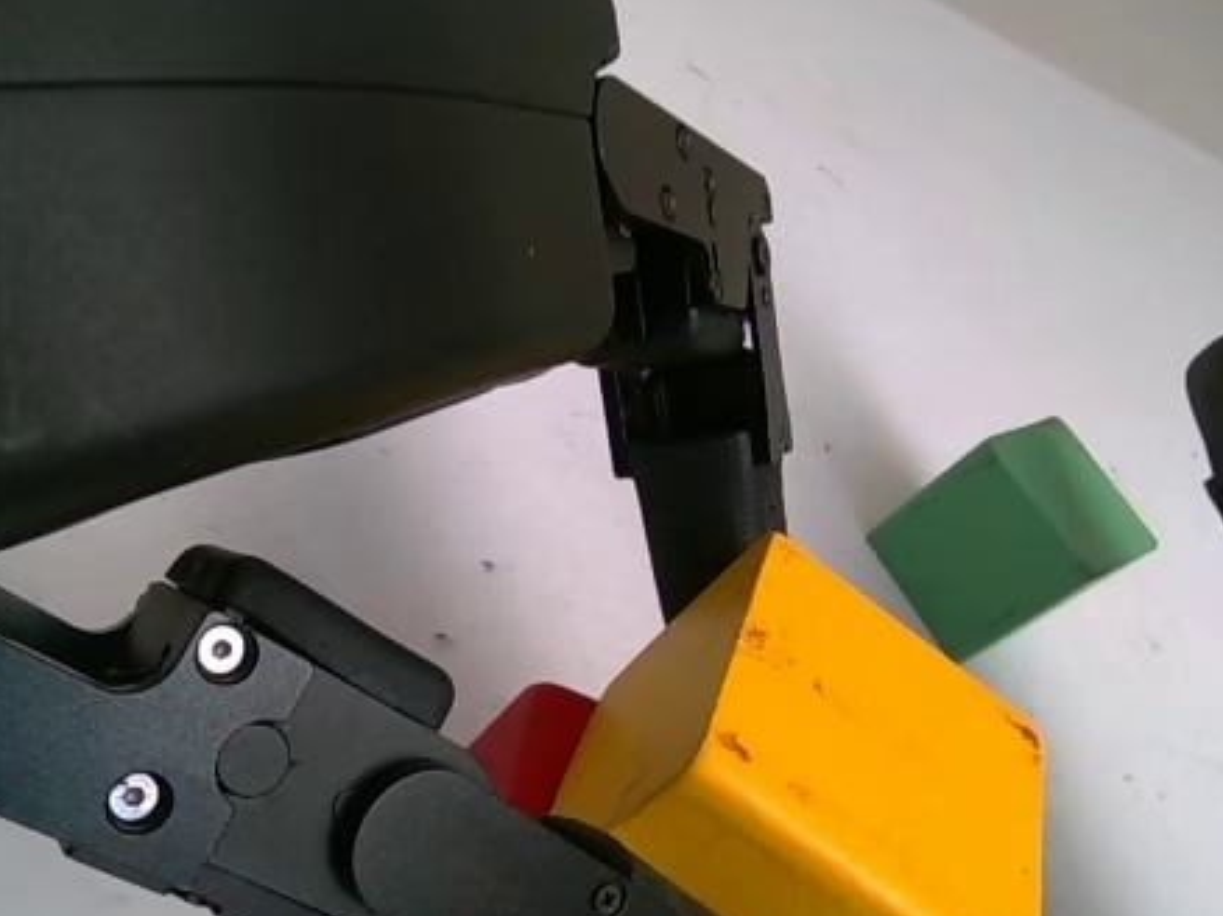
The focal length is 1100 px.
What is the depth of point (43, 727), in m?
0.08
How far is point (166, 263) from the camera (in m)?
0.06
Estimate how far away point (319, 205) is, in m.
0.06
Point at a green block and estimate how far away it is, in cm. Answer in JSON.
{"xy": [1026, 523], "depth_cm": 28.7}
